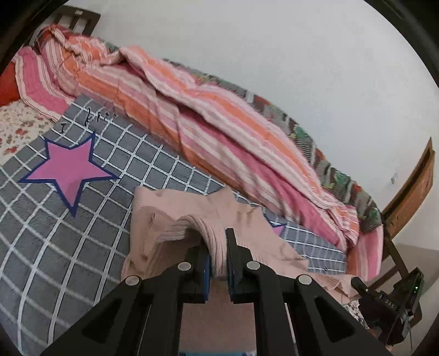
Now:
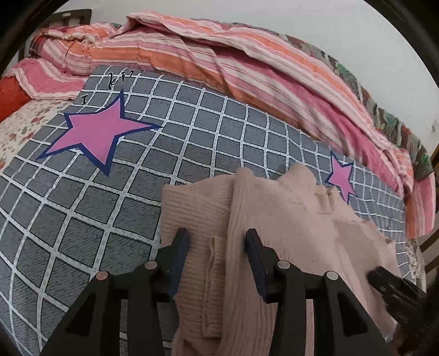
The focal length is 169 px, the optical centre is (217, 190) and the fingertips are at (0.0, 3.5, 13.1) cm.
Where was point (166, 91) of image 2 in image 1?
[129, 144]
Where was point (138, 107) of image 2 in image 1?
[104, 153]
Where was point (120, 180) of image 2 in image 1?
[83, 224]
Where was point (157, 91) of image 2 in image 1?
[122, 143]
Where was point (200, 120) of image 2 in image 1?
[151, 177]
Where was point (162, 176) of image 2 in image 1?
[113, 225]
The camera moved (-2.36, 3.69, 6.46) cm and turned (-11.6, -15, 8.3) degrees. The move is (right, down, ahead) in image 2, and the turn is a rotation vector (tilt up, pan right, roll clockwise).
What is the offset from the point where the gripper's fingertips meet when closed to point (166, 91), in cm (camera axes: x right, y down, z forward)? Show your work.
Match in image 1: (129, 144)
Lens distortion: too large to triangulate
Depth ≈ 24.7 cm
Right of the camera ≈ -8.8 cm
Down from the camera ≈ -17.1 cm
From the fingertips = (right, down, depth) - fingertips = (-8.8, -17.1, 24.7) - (0.0, 3.5, 13.1) = (-8.8, -20.6, 11.6) cm
Between the fingers? no
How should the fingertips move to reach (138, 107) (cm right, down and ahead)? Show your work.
Match in image 1: (104, 153)
Lens distortion: too large to triangulate
Depth ≈ 24.0 cm
Right of the camera ≈ -13.3 cm
Down from the camera ≈ -14.0 cm
From the fingertips = (right, down, depth) - fingertips = (-13.3, -14.0, 24.0) - (0.0, 3.5, 13.1) = (-13.3, -17.5, 10.9) cm
Between the fingers? no
